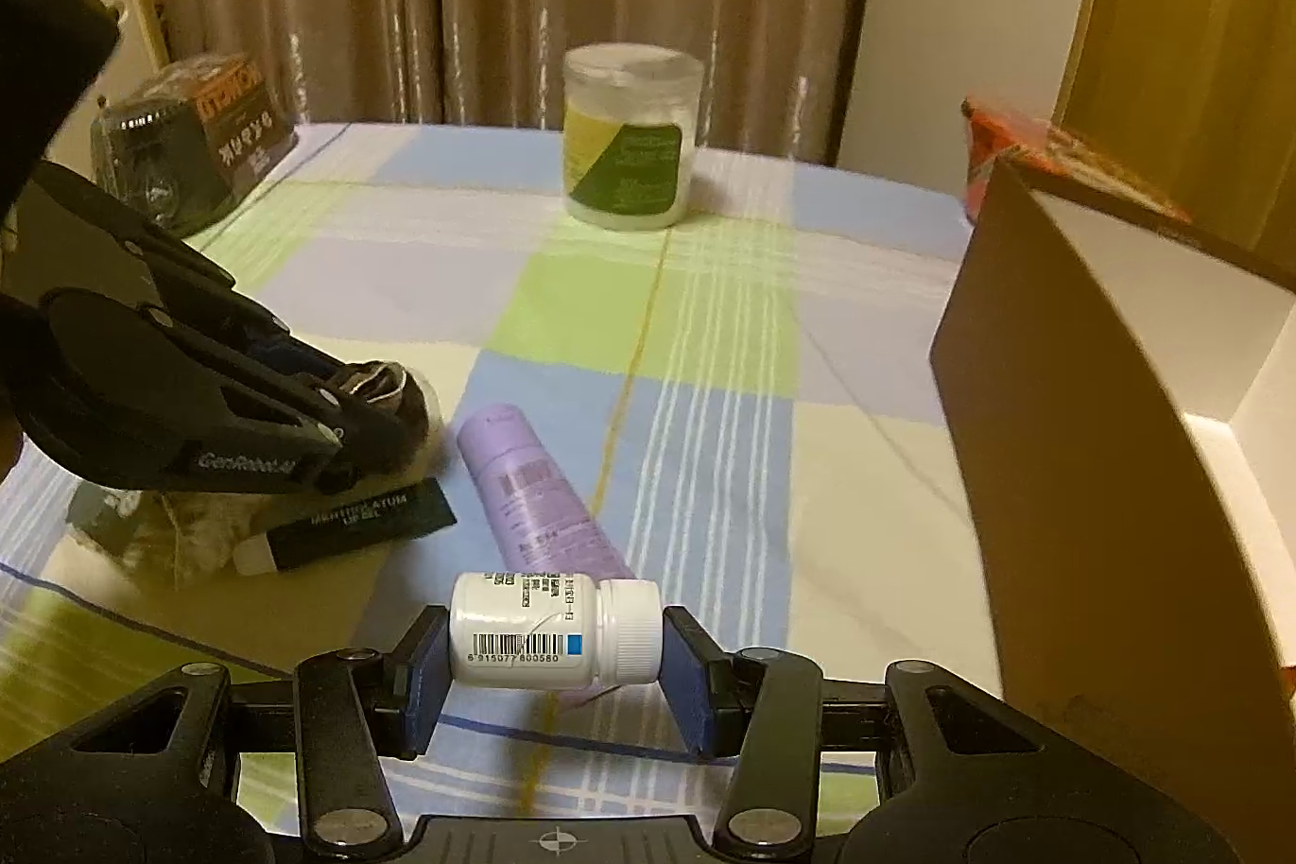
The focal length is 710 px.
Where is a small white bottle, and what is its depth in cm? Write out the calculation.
Position in the image: (531, 632)
Edges: (554, 692), (557, 573)
Apparent size = sqrt((557 - 554)^2 + (692 - 573)^2) = 119 px
Real size: about 2.3 cm
Distance from the camera = focal length * real size / apparent size = 710 * 2.3 / 119 = 13.7 cm
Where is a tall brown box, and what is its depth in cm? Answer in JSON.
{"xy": [1127, 462], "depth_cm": 15.2}
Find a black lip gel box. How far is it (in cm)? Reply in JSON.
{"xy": [361, 524], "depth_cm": 25.1}
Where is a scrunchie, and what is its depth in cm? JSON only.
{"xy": [399, 391], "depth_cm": 24.5}
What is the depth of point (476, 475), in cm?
25.9
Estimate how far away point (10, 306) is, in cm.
10.2
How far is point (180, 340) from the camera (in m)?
0.153
